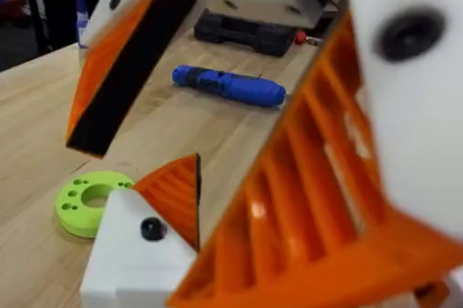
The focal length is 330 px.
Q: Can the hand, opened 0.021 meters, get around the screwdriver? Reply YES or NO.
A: NO
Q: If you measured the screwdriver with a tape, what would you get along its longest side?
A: 0.205 meters
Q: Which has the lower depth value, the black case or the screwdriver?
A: The screwdriver
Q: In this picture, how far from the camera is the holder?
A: 0.341 meters
